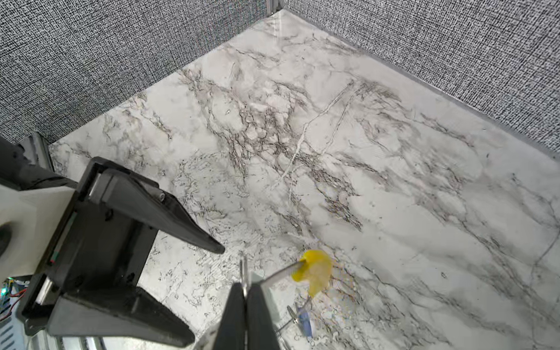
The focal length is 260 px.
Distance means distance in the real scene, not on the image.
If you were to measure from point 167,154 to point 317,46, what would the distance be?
1.453 ft

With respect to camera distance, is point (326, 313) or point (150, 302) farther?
point (326, 313)

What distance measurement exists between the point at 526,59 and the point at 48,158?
93.2 centimetres

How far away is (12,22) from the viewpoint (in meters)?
0.412

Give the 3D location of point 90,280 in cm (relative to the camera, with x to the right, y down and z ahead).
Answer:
(-12.6, 6.5, 16.6)

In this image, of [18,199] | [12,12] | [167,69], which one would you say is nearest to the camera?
[18,199]

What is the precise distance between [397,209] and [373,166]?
7.7 centimetres

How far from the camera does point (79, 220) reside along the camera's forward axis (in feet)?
0.510

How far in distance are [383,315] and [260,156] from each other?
29.2 centimetres

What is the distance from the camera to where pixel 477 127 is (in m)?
0.515

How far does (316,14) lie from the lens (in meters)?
0.703

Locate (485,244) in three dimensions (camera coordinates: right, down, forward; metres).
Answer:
(0.286, 0.089, 0.417)

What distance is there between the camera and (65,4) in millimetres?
449

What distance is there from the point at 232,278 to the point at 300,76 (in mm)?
429

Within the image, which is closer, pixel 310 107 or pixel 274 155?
pixel 274 155

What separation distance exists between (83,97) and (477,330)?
82.9 cm

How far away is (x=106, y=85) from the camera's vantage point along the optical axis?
595 mm

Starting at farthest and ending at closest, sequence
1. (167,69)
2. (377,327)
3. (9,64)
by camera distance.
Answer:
(167,69) → (9,64) → (377,327)

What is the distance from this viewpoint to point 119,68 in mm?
591

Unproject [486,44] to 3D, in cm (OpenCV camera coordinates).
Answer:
(36.0, -21.7, 48.8)

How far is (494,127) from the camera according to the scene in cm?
51.4

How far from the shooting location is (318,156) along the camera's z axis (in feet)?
1.619

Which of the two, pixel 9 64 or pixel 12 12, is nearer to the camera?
pixel 12 12
